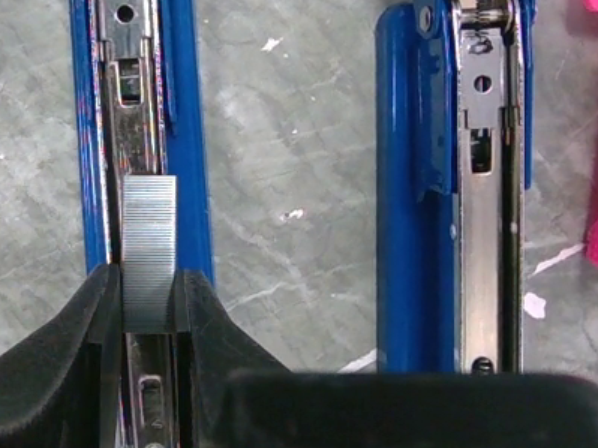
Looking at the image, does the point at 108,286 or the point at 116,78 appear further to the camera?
the point at 116,78

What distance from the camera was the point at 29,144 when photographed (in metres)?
0.169

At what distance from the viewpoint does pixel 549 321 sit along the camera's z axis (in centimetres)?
20.3

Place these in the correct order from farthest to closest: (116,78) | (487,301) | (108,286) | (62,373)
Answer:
1. (487,301)
2. (116,78)
3. (108,286)
4. (62,373)

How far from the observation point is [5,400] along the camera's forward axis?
0.070 meters

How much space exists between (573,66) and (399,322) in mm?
84

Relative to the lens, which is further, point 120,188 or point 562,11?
point 562,11

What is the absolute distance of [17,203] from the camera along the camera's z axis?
0.564 feet

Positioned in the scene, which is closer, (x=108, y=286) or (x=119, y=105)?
(x=108, y=286)

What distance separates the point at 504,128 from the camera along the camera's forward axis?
16.3cm

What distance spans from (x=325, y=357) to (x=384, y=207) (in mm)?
47

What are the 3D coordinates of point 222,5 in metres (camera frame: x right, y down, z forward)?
(-0.021, -0.059, 0.172)

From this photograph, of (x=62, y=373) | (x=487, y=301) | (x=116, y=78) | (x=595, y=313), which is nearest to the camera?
(x=62, y=373)

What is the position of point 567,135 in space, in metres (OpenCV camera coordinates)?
(0.072, -0.025, 0.193)

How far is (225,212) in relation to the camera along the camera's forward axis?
7.16 inches

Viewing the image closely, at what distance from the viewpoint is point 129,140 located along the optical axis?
0.152 m

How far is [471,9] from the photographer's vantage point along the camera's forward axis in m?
0.158

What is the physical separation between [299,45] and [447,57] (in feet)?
0.135

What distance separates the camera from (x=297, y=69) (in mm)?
178

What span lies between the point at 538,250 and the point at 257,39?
99 millimetres

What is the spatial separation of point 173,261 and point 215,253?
0.114 feet

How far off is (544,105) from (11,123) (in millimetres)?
146

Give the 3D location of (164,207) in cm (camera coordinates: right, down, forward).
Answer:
(-3.1, -0.4, 14.9)
